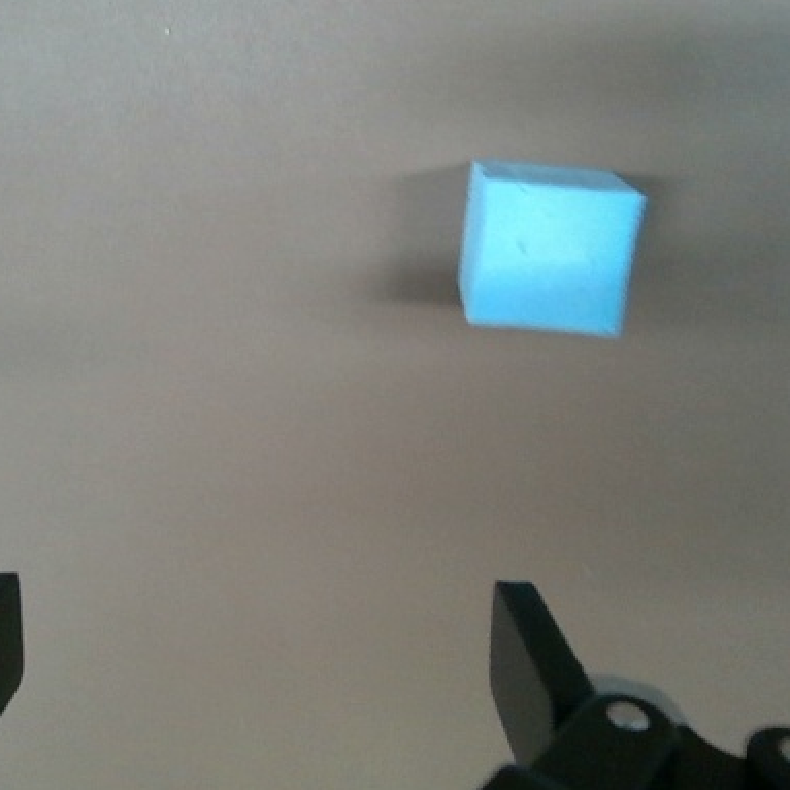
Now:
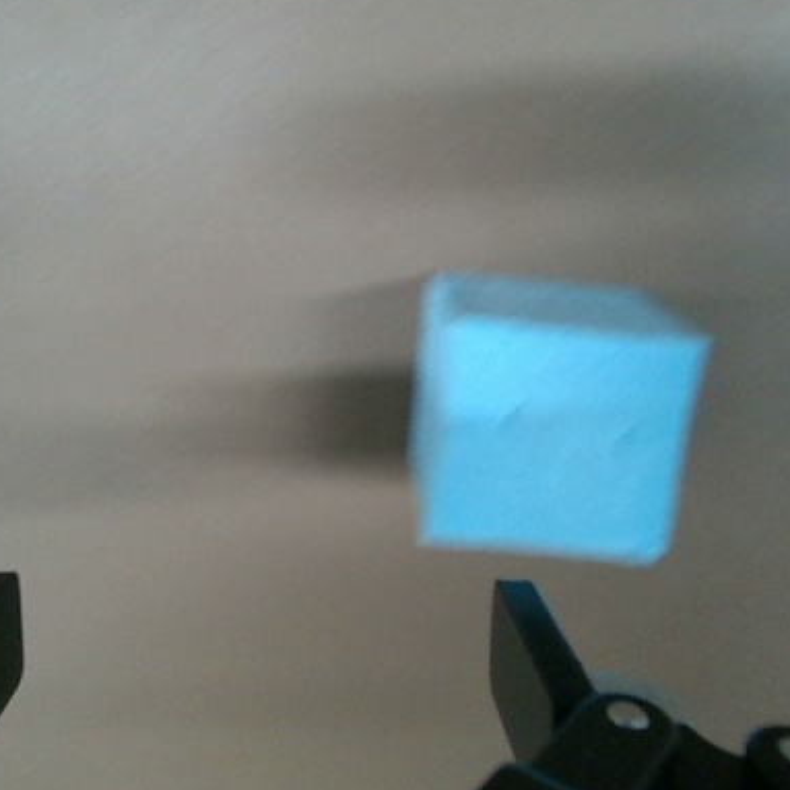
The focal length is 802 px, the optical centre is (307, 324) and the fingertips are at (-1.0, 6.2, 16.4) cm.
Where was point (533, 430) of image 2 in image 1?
[534, 252]
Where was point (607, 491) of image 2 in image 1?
[582, 291]
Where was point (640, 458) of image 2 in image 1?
[602, 270]
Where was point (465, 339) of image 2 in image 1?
[491, 196]
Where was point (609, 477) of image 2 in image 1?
[583, 282]
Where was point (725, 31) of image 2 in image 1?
out of view
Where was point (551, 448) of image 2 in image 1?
[546, 264]
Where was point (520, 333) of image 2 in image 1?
[526, 190]
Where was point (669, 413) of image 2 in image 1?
[620, 241]
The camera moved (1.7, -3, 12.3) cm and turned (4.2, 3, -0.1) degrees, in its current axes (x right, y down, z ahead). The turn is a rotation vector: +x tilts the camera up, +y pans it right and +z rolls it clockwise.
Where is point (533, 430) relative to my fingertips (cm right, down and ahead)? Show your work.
Same point in image 1: (534, 252)
Lens distortion: small
With the camera's turn undone = (534, 252) rotated by (-4.2, -3, 0.1) degrees = (489, 312)
Disparity in y = 312 − 430 = -118 px
Pixels from centre = 312 − 324 = -12 px
Depth = (focal length × move down − pixels from centre × move ahead) / disparity = (802 × (-3) − (-12) × 12.3) / (-118) = (-2406 − (-147.6)) / (-118) = -2258.4 / (-118) = 19.1 cm
Right of the camera = (x − centre x) × depth / focal length = (533 − 307) × 19.1 / 802 = 5.4 cm
Down from the camera = (y − centre y) × depth / focal length = (430 − 324) × 19.1 / 802 = 2.5 cm
Offset = (right, down, depth) − fingertips = (5.4, 2.5, 19.1) − (-1.0, 6.2, 16.4) = (6.4, -3.7, 2.7) cm
Would the fingertips close on that exact spot? no
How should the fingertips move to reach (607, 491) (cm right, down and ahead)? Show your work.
Same point in image 1: (582, 291)
Lens distortion: small
With the camera's turn undone = (582, 291) rotated by (-4.2, -3, 0.1) degrees = (536, 350)
Disparity in y = 350 − 491 = -141 px
Pixels from centre = 350 − 324 = 26 px
Depth = (focal length × move down − pixels from centre × move ahead) / disparity = (802 × (-3) − 26 × 12.3) / (-141) = (-2406 − 319.8) / (-141) = -2725.8 / (-141) = 19.3 cm
Right of the camera = (x − centre x) × depth / focal length = (607 − 307) × 19.3 / 802 = 7.2 cm
Down from the camera = (y − centre y) × depth / focal length = (491 − 324) × 19.3 / 802 = 4.0 cm
Offset = (right, down, depth) − fingertips = (7.2, 4.0, 19.3) − (-1.0, 6.2, 16.4) = (8.2, -2.2, 2.9) cm
Would the fingertips close on that exact spot? no
